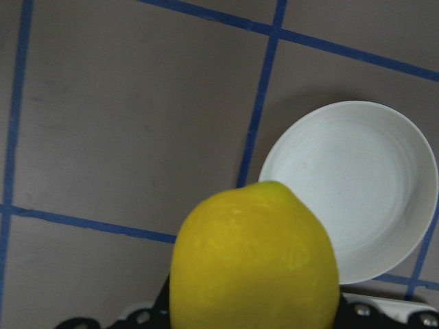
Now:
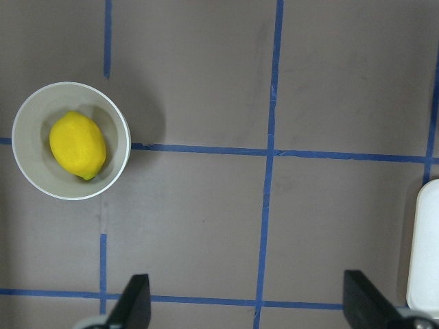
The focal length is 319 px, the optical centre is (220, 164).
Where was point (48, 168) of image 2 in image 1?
out of view
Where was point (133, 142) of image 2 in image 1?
out of view
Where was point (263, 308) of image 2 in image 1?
out of view
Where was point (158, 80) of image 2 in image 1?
out of view
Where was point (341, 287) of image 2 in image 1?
out of view
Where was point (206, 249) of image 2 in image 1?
out of view
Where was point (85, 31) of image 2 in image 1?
out of view
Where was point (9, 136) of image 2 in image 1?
out of view
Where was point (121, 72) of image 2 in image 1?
out of view
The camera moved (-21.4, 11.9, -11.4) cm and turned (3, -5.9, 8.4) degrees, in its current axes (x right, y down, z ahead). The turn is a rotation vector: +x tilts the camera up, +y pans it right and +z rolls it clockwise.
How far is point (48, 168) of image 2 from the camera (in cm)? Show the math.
Match in image 1: out of view, so can't triangulate
Depth by eye ≈ 43.8 cm
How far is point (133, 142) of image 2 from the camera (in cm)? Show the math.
Match in image 1: out of view, so can't triangulate
Depth by eye ≈ 47.5 cm
